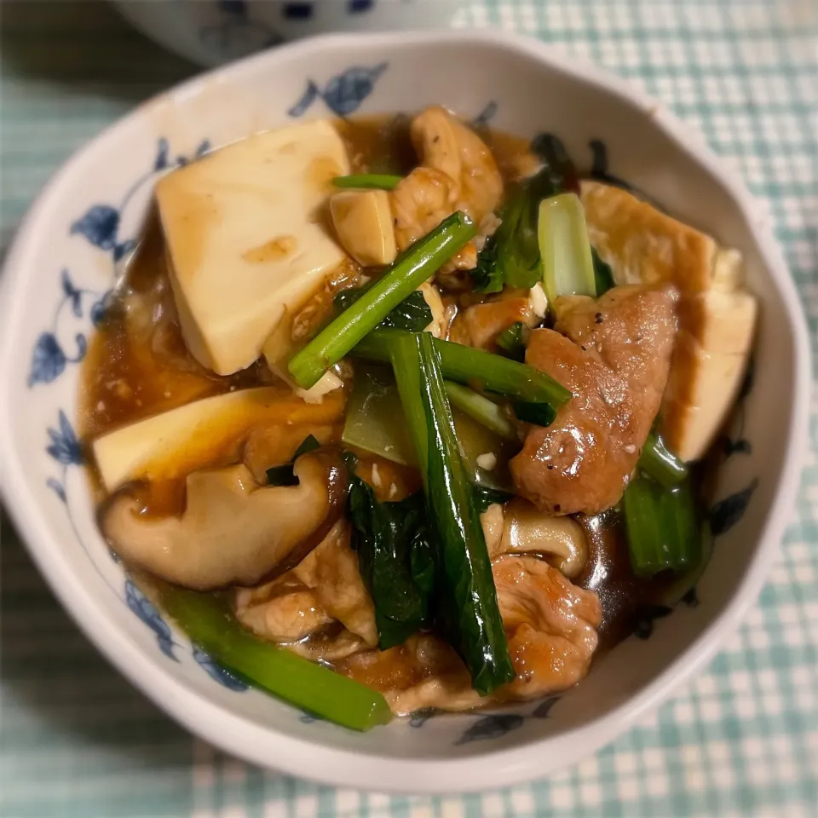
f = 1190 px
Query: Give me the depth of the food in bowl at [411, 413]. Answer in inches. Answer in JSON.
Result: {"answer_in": 8.5}
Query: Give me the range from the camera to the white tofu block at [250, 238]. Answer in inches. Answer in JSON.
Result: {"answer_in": 9.1}
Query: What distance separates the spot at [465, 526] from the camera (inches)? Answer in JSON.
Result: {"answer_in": 8.3}
